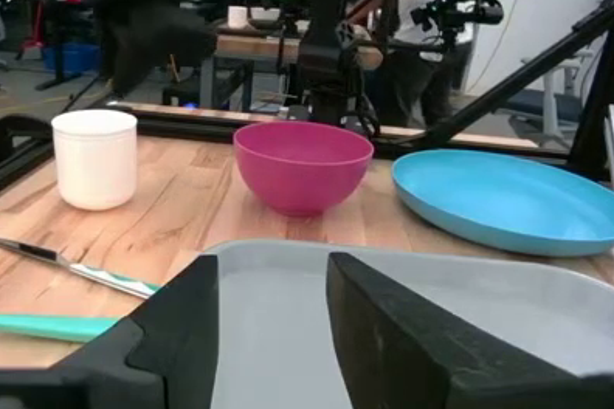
Question: Test item: indicate whether the tray seen at (562, 315) is located left or right of the gripper.
Answer: Right

Question: how far are the fingertips from the knife seen at (134, 287)?
Answer: About 30.0 centimeters

Question: find the forward offset of the tray seen at (562, 315) from the fingertips along the approach axis
Answer: About 24.2 centimeters

